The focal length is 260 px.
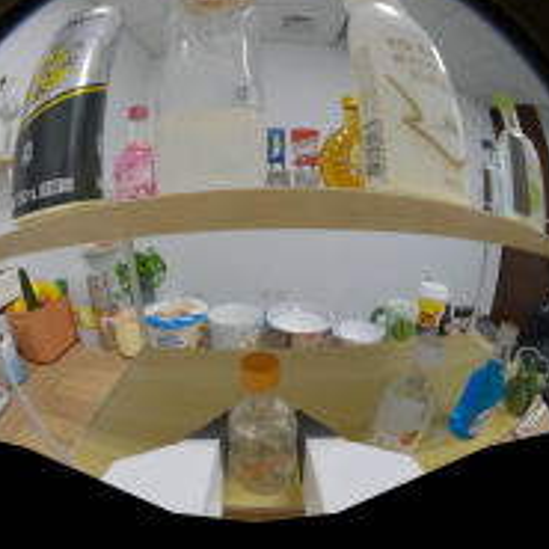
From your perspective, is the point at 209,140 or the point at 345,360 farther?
the point at 345,360

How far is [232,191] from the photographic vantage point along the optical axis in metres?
0.062

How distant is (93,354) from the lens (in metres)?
0.508

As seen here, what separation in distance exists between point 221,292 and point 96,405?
1.636 metres

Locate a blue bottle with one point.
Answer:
[479,396]

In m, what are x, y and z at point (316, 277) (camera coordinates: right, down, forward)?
(0.321, 0.021, 1.983)

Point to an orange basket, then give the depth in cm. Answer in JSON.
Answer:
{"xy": [43, 327], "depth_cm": 40.8}

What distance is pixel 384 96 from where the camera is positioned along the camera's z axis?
0.079 metres

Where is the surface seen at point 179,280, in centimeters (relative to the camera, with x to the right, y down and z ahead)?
(-74.1, 4.1, 193.8)

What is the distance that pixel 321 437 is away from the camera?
9.3 centimetres

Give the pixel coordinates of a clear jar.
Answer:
[212, 96]

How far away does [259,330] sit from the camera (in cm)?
52.5

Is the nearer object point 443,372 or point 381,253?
point 443,372

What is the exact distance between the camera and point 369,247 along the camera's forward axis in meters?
1.939

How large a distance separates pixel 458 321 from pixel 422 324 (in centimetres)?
13.3

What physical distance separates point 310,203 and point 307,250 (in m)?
1.884

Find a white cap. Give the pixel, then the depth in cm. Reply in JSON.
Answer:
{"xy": [428, 351], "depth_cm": 11.5}

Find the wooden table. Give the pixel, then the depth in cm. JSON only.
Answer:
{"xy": [161, 387], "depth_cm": 22.0}

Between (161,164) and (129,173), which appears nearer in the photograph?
(161,164)

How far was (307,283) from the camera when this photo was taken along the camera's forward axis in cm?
199.3

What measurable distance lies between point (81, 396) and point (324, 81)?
230.4 cm

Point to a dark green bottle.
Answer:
[523,387]

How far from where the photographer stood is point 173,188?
0.275ft
